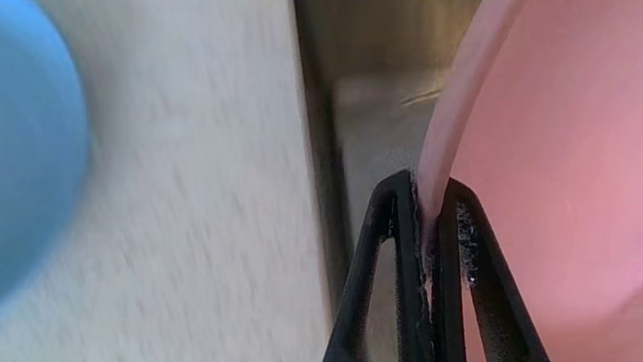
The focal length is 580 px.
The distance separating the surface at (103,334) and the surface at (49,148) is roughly 10 centimetres.
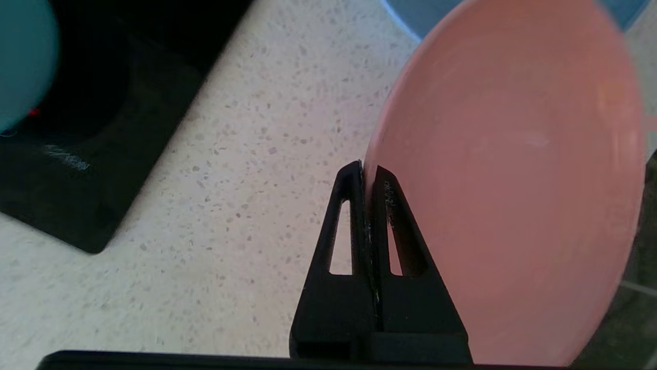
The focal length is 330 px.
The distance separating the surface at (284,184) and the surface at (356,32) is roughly 10 centimetres.
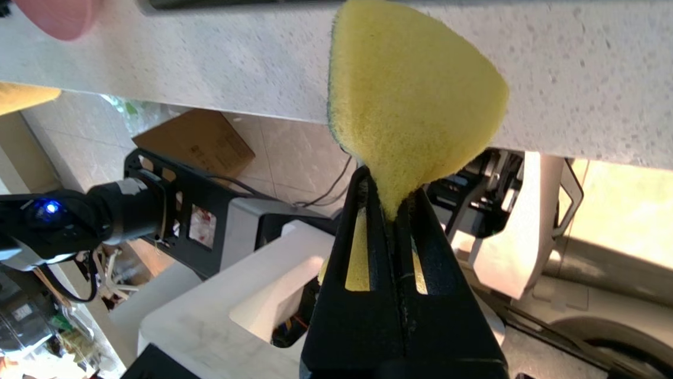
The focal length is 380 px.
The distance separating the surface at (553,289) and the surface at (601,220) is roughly 26 centimetres.
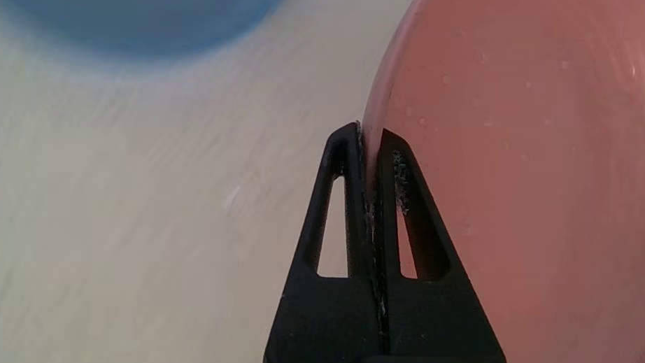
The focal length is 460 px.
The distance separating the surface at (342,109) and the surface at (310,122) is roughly 2 centimetres.
